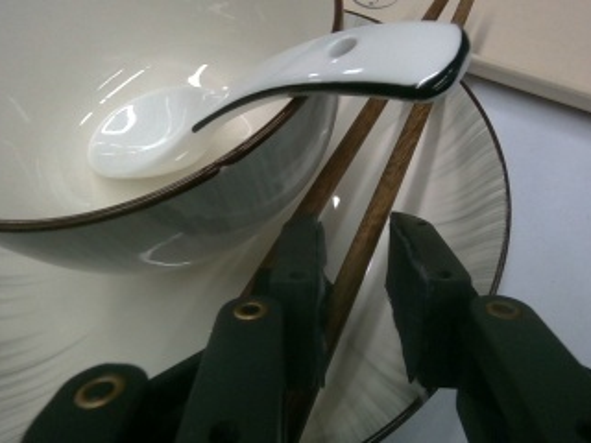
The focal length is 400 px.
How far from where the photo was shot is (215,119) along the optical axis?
0.098 meters

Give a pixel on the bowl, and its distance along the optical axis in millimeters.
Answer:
(8, 139), 125 millimeters

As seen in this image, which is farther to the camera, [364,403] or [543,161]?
[543,161]

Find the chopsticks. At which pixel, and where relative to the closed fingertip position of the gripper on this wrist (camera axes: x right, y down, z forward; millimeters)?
[375, 202], offset (9, -12, 10)

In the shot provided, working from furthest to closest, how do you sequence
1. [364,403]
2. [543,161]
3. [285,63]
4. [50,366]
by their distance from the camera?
[543,161]
[50,366]
[364,403]
[285,63]

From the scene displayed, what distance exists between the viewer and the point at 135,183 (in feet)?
0.449

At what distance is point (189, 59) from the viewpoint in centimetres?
14.6

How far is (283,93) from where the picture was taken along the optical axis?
0.078 metres

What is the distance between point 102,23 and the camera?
0.458 ft

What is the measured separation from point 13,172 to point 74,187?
1.7cm

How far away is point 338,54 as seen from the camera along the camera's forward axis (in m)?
0.072

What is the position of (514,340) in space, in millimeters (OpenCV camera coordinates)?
(34, 18, 59)

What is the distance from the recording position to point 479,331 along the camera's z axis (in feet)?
0.208

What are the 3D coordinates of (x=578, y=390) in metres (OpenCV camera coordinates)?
(0.037, 0.022, 0.050)

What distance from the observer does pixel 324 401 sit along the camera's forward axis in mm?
114

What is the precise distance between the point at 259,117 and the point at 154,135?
0.038 meters

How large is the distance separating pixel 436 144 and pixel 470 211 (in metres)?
0.032

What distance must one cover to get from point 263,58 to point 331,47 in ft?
0.224

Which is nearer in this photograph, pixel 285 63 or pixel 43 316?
pixel 285 63
